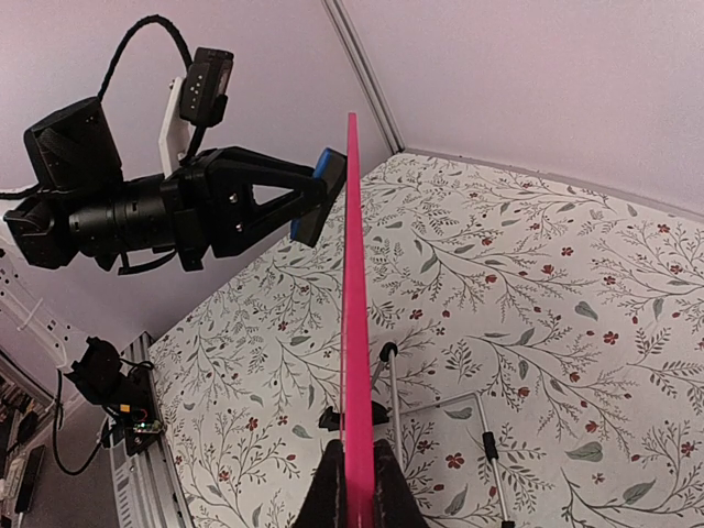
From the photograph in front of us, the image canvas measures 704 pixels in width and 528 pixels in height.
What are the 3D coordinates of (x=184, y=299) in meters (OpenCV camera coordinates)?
(-0.366, 0.081, 0.751)

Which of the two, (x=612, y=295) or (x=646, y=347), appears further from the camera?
(x=612, y=295)

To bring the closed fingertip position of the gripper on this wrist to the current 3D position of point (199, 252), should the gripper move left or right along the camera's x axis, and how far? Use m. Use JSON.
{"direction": "left", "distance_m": 0.105}

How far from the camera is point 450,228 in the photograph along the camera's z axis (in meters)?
0.561

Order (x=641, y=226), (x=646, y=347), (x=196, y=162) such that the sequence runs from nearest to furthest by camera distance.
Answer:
1. (x=196, y=162)
2. (x=646, y=347)
3. (x=641, y=226)

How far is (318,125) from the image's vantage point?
2.593 feet

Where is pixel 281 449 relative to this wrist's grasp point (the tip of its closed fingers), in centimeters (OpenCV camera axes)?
(-8.5, 16.1, 29.3)

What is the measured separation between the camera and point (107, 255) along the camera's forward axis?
26.3cm

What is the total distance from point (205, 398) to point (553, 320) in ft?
1.561

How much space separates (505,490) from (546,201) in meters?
0.411

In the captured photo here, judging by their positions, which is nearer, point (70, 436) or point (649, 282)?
point (649, 282)

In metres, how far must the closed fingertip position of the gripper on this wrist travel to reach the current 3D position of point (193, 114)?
0.221

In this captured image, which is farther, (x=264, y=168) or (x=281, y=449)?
(x=281, y=449)

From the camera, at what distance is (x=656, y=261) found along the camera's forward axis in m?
0.347

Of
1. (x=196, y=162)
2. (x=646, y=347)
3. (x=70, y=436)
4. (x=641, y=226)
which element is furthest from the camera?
(x=70, y=436)

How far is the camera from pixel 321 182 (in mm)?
251

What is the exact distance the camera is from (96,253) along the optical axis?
0.824 ft

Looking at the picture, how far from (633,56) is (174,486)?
80.2 cm

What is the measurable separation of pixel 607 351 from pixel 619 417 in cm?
7.4

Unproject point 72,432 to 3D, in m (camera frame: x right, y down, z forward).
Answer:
(-0.570, 0.345, 0.555)

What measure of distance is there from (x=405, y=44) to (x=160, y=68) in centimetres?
47.0

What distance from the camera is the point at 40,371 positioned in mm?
590

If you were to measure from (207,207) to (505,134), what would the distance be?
55.2 centimetres

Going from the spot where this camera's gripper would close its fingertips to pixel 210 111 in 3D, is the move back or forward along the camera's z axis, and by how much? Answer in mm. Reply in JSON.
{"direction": "forward", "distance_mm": 129}

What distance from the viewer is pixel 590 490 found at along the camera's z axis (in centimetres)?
22.6

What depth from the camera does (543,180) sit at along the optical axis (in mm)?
549

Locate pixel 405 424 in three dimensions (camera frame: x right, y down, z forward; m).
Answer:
(0.052, 0.164, 0.354)
